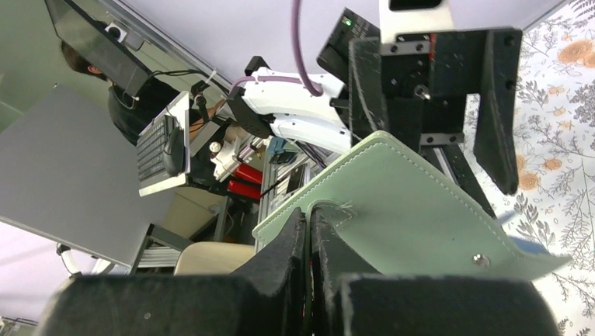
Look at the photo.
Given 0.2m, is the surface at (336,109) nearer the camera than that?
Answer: No
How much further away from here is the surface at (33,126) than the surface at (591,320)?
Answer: ~1.671m
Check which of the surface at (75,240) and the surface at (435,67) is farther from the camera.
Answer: The surface at (75,240)
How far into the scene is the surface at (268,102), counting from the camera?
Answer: ~0.515m
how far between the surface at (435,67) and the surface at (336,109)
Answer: ~0.184m
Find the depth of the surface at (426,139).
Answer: ~0.291m
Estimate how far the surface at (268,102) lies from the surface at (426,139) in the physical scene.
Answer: ~0.284m
